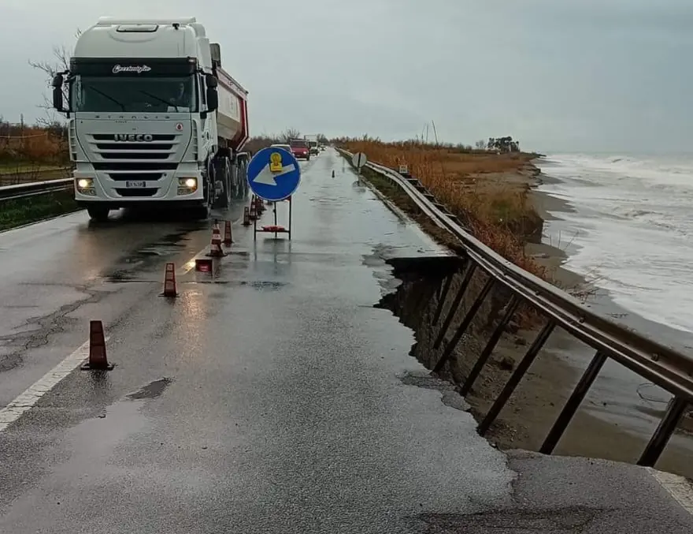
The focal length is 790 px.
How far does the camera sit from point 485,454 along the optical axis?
455cm

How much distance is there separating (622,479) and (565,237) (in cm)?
2048

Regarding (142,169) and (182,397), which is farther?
(142,169)

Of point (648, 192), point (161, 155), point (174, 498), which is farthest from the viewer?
point (648, 192)

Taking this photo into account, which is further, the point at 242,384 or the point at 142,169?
the point at 142,169

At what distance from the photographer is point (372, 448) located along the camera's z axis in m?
4.57

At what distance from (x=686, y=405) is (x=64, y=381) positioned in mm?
4147

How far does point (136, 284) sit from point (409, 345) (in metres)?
4.11

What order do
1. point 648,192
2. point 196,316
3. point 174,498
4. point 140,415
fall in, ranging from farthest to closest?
point 648,192
point 196,316
point 140,415
point 174,498

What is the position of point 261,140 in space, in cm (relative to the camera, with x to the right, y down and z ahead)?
(-794, -1182, 7425)

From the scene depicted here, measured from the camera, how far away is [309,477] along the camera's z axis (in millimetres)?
4137

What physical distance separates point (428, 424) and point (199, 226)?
1222 centimetres

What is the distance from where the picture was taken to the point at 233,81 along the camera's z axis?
24.1 meters

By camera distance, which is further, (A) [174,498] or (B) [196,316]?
(B) [196,316]

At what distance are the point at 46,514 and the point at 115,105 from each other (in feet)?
43.4

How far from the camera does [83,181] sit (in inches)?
635

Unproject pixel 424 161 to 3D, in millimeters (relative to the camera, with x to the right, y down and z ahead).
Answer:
(3010, -4054, 30406)

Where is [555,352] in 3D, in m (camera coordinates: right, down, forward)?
(2.62, 1.06, 9.90)

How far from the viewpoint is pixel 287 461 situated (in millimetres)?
4348

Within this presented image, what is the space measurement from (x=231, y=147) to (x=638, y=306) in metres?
13.8

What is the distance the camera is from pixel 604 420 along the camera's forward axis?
25.4 feet

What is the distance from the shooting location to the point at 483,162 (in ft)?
210

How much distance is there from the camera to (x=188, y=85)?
1608 cm
